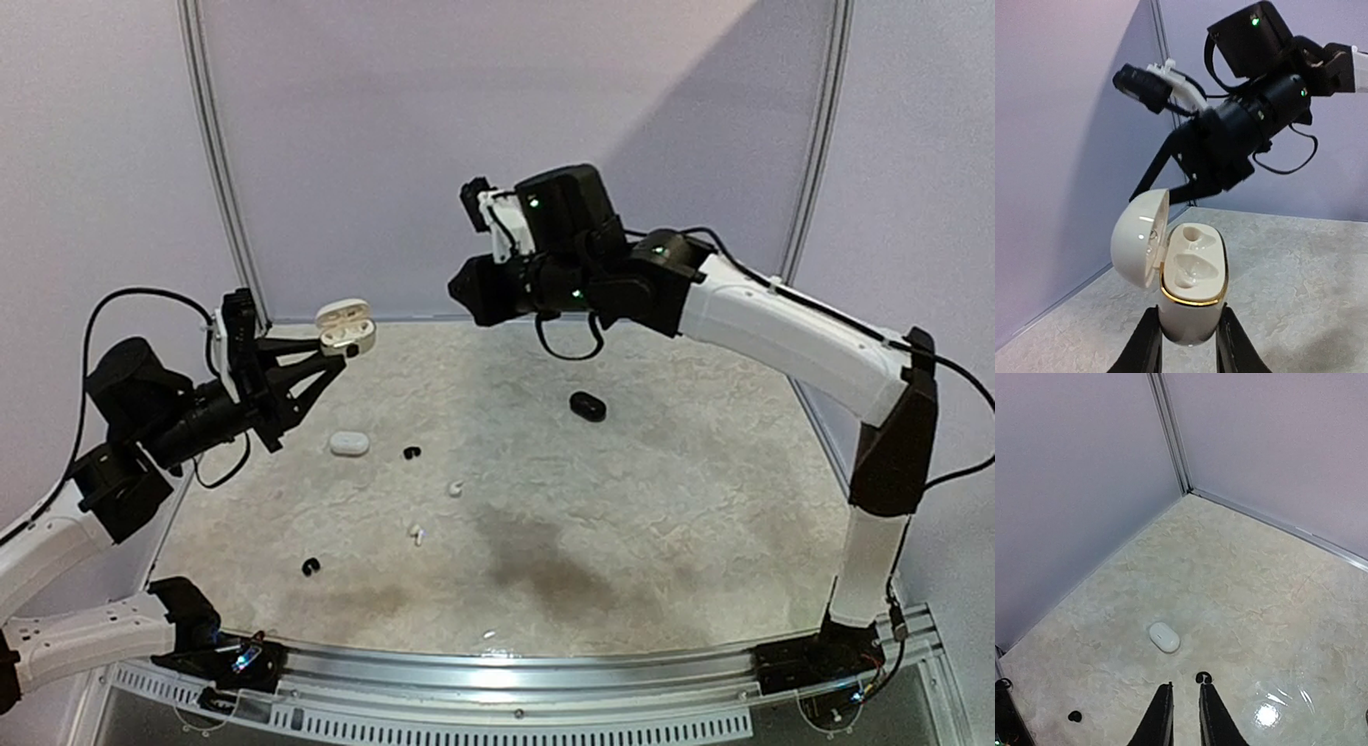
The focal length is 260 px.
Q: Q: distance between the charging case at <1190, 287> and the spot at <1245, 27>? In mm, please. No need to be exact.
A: 216 millimeters
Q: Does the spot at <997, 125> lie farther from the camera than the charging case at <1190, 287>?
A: yes
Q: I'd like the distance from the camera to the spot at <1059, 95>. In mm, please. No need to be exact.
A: 615 millimeters
